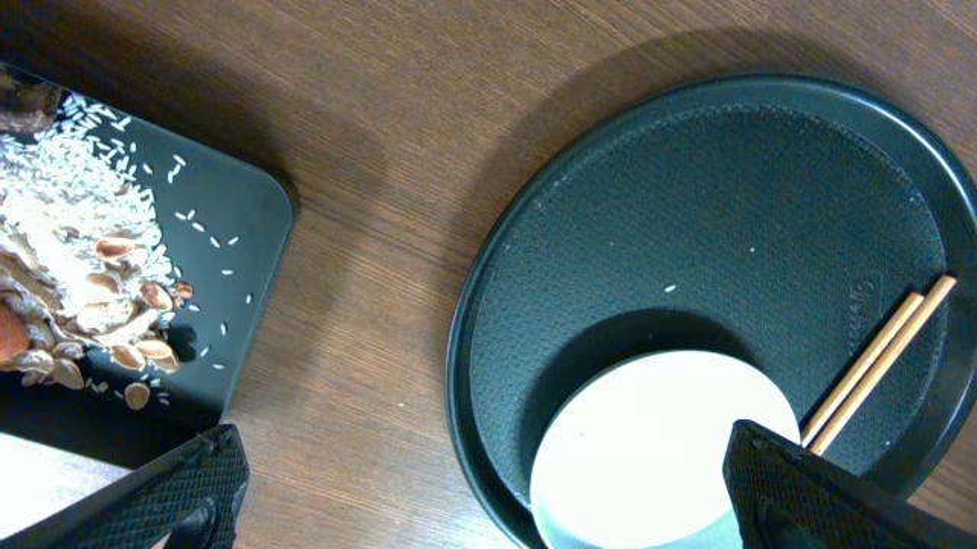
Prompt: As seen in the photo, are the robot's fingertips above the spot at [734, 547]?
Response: Yes.

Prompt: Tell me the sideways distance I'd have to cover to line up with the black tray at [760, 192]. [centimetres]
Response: Right by 17.0 centimetres.

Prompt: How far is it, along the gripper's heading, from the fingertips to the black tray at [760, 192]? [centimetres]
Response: 23.0 centimetres.

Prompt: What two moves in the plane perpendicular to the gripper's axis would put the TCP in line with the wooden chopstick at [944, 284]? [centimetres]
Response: Right by 30.6 centimetres; down by 7.9 centimetres.

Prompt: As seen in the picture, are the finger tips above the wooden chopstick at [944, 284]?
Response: No.

